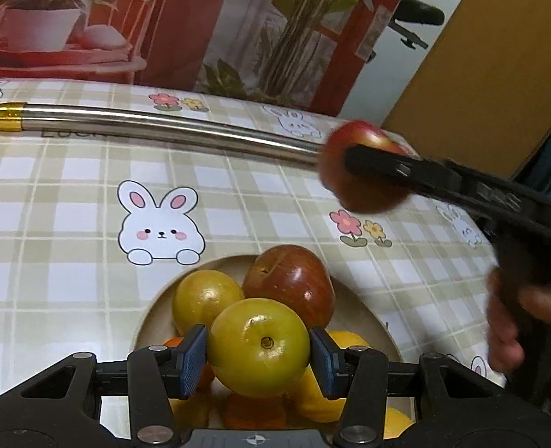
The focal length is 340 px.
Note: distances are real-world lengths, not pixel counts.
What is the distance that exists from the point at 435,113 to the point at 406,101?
72mm

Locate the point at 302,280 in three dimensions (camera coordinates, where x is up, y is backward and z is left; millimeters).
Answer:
(-34, -208, -17)

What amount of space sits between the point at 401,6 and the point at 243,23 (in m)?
0.556

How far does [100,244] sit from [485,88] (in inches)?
29.00

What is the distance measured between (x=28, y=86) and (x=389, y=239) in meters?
0.504

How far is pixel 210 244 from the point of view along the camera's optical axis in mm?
282

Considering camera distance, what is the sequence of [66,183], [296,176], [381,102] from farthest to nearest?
[381,102] > [296,176] > [66,183]

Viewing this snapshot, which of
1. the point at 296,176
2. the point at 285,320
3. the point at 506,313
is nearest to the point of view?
the point at 285,320

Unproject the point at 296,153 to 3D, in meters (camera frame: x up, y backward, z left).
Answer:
(0.086, -0.413, -0.025)

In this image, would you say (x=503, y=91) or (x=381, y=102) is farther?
(x=381, y=102)

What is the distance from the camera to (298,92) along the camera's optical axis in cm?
77.3

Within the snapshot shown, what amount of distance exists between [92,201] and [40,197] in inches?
1.87

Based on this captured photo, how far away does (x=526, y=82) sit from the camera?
1.741 ft

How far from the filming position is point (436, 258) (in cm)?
41.8

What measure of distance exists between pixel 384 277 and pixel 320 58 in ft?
1.878

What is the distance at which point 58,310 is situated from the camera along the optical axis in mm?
187

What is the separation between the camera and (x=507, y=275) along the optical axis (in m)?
0.180

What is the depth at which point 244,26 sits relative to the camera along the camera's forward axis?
0.608 metres

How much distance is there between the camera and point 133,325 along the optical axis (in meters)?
0.205

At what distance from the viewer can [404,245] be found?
1.329 ft

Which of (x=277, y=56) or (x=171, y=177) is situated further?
(x=277, y=56)

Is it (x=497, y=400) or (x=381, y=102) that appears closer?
(x=497, y=400)

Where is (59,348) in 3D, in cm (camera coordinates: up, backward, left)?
(-7.4, -17.1, 13.2)
